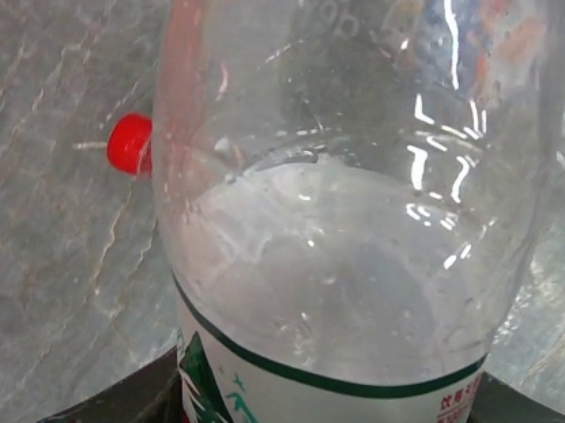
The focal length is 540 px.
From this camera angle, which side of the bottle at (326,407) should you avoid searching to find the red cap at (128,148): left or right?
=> right
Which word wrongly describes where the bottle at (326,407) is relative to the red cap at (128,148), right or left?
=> left
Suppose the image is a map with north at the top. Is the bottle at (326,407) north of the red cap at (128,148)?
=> no
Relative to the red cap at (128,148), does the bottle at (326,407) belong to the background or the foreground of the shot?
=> the foreground
